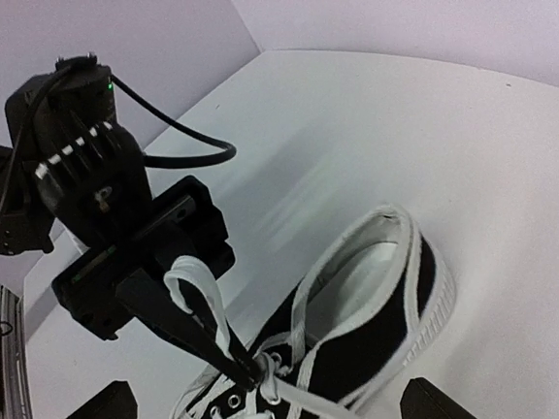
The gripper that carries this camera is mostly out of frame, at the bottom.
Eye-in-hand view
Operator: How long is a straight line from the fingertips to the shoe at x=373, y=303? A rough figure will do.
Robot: 0.07m, roughly.
